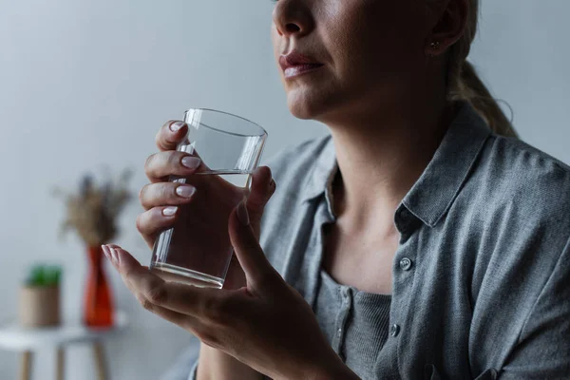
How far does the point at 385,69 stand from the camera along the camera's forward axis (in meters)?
1.05

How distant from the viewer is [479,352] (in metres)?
1.00

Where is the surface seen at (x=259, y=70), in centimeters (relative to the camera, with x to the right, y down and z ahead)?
(-12, -55, 274)

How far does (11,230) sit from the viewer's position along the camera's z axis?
2.87m

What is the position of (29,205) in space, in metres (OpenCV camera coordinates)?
(-1.23, 0.08, 2.88)

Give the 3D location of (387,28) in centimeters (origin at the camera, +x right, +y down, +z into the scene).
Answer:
(18, -28, 103)

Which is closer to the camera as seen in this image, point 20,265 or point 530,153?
point 530,153

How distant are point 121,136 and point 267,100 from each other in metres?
0.74

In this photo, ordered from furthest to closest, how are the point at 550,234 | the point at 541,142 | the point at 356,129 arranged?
1. the point at 541,142
2. the point at 356,129
3. the point at 550,234

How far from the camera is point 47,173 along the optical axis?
288 centimetres

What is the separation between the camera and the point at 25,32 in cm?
283

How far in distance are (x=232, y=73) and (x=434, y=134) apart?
1724mm

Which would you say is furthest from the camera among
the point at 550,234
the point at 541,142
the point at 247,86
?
the point at 247,86

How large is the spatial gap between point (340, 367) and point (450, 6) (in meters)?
0.70

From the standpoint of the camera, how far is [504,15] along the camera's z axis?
214 cm

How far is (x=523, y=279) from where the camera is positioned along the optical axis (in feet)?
3.12

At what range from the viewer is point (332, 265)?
1.24 meters

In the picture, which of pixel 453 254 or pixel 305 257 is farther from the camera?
pixel 305 257

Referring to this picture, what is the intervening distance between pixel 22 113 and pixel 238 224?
7.85ft

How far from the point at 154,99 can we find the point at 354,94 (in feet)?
6.48

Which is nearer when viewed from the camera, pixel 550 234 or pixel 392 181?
pixel 550 234

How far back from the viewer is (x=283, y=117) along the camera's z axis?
269 cm

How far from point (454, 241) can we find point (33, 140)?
2380 millimetres
